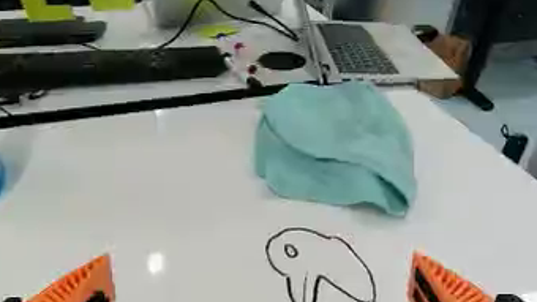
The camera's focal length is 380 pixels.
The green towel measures 18.6 centimetres across.
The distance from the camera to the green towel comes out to 44.7 centimetres.
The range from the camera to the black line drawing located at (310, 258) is 35.0 centimetres.
